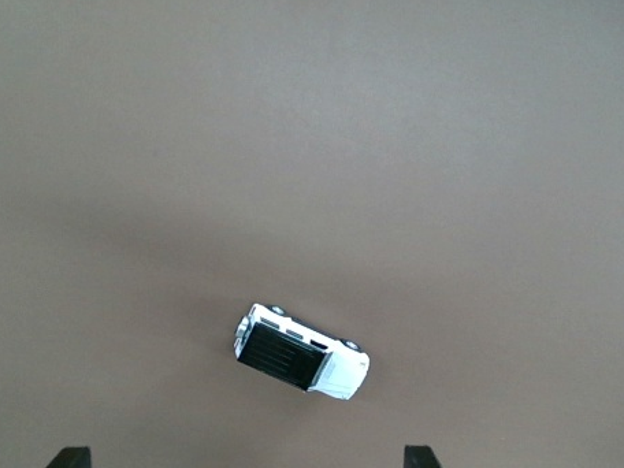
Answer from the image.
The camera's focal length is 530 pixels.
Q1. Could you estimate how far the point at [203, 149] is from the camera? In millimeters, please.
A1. 489 mm.

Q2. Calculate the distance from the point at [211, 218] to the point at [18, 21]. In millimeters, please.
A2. 245 mm.

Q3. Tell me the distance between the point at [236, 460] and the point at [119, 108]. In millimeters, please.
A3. 366 mm.

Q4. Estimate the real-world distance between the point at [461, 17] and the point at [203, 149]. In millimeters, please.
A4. 258 mm.

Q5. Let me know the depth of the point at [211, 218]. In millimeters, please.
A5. 498 mm.

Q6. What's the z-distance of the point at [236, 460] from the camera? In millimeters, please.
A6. 534 mm.

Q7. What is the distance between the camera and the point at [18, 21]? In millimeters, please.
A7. 465 mm.

